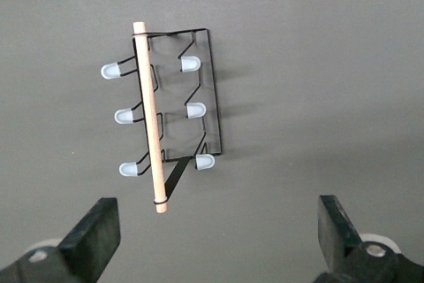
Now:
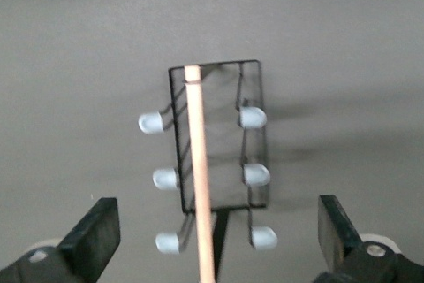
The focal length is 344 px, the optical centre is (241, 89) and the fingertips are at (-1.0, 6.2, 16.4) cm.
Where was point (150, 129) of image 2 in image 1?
[111, 76]
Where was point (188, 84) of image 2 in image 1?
[136, 36]
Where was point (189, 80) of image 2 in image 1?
[137, 32]
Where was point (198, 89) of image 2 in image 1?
[144, 40]
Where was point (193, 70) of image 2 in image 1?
[139, 24]
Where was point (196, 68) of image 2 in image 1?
[142, 23]
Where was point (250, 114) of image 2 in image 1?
[187, 61]
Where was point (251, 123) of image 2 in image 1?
[190, 68]
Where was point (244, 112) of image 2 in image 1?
[183, 59]
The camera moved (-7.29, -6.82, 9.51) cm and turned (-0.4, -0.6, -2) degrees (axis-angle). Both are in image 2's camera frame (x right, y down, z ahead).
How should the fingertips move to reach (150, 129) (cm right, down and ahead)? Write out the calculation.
Match in image 1: (111, 76)
Lens distortion: small
Without the rotation = (111, 76) rotated by (0.4, 0.6, 2) degrees = (116, 69)
Disparity in y = 69 − 129 = -60 px
Pixels from centre = 69 − 89 = -20 px
Depth = (focal length × move down − pixels from centre × move ahead) ÷ disparity = (344 × (-6.82) − (-20) × 9.51) ÷ (-60) = (-2346.08 − (-190.2)) ÷ (-60) = -2155.88 ÷ (-60) = 35.9 cm
Right of the camera = (x − centre x) × depth ÷ focal length = (150 − 241) × 35.9 ÷ 344 = -9.5 cm
Down from the camera = (y − centre y) × depth ÷ focal length = (129 − 89) × 35.9 ÷ 344 = 4.2 cm
Offset = (right, down, depth) − fingertips = (-9.5, 4.2, 35.9) − (-1.0, 6.2, 16.4) = (-8.5, -2.0, 19.5) cm
Between the fingers? no
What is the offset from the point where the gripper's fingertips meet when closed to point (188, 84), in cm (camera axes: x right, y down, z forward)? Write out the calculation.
Match in image 1: (136, 36)
Lens distortion: small
Without the rotation = (136, 36) rotated by (0.4, 0.6, 2) degrees = (142, 30)
Disparity in y = 30 − 84 = -54 px
Pixels from centre = 30 − 89 = -59 px
Depth = (focal length × move down − pixels from centre × move ahead) ÷ disparity = (344 × (-6.82) − (-59) × 9.51) ÷ (-54) = (-2346.08 − (-561.09)) ÷ (-54) = -1784.99 ÷ (-54) = 33.1 cm
Right of the camera = (x − centre x) × depth ÷ focal length = (188 − 241) × 33.1 ÷ 344 = -5.1 cm
Down from the camera = (y − centre y) × depth ÷ focal length = (84 − 89) × 33.1 ÷ 344 = -0.5 cm
Offset = (right, down, depth) − fingertips = (-5.1, -0.5, 33.1) − (-1.0, 6.2, 16.4) = (-4.1, -6.7, 16.7) cm
Between the fingers? no
